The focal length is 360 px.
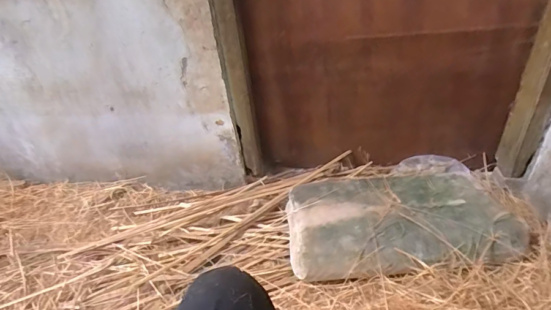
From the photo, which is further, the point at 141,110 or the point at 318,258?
the point at 141,110

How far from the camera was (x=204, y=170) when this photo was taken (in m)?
1.29

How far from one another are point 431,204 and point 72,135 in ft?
4.04

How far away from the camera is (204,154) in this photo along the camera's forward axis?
1246 millimetres

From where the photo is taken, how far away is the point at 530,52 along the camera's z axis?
97.2 centimetres

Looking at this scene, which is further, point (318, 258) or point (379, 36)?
point (379, 36)

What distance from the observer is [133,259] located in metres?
1.06

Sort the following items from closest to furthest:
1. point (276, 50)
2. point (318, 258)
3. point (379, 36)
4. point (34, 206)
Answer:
point (318, 258)
point (379, 36)
point (276, 50)
point (34, 206)

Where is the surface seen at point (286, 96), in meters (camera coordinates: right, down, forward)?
(0.039, -0.202, 1.248)

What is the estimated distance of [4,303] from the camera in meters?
1.01

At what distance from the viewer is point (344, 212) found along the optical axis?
104.3 cm

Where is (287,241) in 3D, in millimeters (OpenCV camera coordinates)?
(36, 261, 1087)

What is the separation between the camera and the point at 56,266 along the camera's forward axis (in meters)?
1.10

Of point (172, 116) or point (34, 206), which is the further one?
point (34, 206)

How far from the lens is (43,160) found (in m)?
1.38

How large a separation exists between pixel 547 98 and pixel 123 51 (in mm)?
1221

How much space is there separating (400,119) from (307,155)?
14.33 inches

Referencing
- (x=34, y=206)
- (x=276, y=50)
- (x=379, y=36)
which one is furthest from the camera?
(x=34, y=206)

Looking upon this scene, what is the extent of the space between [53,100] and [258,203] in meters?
0.79

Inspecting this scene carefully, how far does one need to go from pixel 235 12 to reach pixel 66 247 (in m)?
0.89

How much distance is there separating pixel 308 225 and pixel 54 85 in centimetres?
94.9

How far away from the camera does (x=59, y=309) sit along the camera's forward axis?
3.256 feet

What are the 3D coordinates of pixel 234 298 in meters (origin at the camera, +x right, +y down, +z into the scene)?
(-0.054, 0.189, 0.477)
